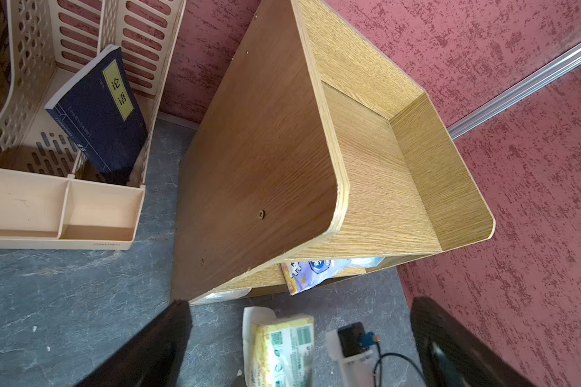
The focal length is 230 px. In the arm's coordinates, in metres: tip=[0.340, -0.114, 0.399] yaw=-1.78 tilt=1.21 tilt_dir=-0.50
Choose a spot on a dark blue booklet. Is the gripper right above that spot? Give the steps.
Dark blue booklet: pixel (93, 107)
Going straight down, the gripper lands at: (142, 348)
Error right in the picture ≈ -0.170 m
Error up in the picture ≈ 0.246 m
Picture right, in the arm's axes = (cos(yaw), sin(yaw)) = (cos(-1.78), sin(-1.78)) = (-0.208, -0.978)
Picture up, in the arm's axes = (-sin(yaw), cos(yaw)) = (0.978, -0.208)
Move = error right · picture right + error up · picture up = -0.170 · (-0.208, -0.978) + 0.246 · (0.978, -0.208) = (0.276, 0.115) m
Target = tip + move = (0.340, -0.114) + (0.276, 0.115) = (0.616, 0.001) m
Length of the move = √(0.276² + 0.115²) = 0.299 m
Lined up (within 0.02 m)? 0.299 ≥ 0.02, so no
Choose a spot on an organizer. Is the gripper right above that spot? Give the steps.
Organizer: pixel (45, 203)
Going straight down, the gripper lands at: (142, 348)
Error right in the picture ≈ -0.180 m
Error up in the picture ≈ 0.150 m
Picture right, in the arm's axes = (cos(yaw), sin(yaw)) = (cos(-1.78), sin(-1.78)) = (-0.208, -0.978)
Picture up, in the arm's axes = (-sin(yaw), cos(yaw)) = (0.978, -0.208)
Move = error right · picture right + error up · picture up = -0.180 · (-0.208, -0.978) + 0.150 · (0.978, -0.208) = (0.184, 0.145) m
Target = tip + move = (0.340, -0.114) + (0.184, 0.145) = (0.524, 0.031) m
Length of the move = √(0.184² + 0.145²) = 0.234 m
Lined up (within 0.02 m)? 0.234 ≥ 0.02, so no
